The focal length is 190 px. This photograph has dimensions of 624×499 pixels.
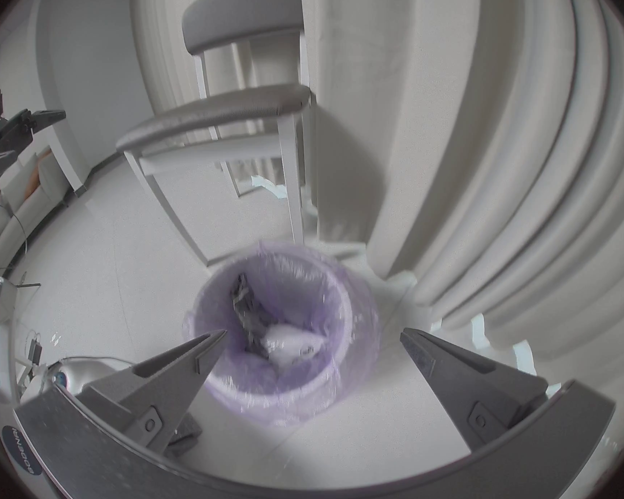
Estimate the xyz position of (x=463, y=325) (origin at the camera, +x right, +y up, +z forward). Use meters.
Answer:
(0.365, -0.187, 0.358)

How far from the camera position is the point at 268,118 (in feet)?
0.718

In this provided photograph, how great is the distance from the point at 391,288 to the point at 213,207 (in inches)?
30.86

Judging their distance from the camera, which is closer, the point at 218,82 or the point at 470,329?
the point at 470,329

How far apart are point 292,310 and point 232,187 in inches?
25.82

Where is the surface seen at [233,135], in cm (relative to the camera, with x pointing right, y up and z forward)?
(-12.2, 17.5, 24.5)

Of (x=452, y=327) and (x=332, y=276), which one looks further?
(x=452, y=327)

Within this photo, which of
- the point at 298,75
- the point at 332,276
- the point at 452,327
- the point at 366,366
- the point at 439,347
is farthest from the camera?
the point at 298,75

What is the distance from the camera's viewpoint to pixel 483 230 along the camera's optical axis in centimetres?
22.7

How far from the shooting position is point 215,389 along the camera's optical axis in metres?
0.183

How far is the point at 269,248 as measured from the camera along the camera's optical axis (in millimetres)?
309

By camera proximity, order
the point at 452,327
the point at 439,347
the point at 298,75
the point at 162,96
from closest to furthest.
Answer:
the point at 439,347, the point at 452,327, the point at 298,75, the point at 162,96

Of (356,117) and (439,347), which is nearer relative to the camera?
(439,347)

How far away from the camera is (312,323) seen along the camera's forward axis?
32.7 cm

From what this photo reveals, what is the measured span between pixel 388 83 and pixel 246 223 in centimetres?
62.5

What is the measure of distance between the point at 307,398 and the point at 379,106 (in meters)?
0.453

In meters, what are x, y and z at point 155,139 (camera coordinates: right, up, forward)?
(-0.261, 0.179, 0.222)

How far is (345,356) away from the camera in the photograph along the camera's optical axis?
20.3cm

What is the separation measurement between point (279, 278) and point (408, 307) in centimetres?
37.5

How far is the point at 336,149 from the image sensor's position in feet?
1.175

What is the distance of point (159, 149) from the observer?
0.249 m

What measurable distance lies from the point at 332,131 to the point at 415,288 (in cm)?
43.1

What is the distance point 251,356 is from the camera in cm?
28.4
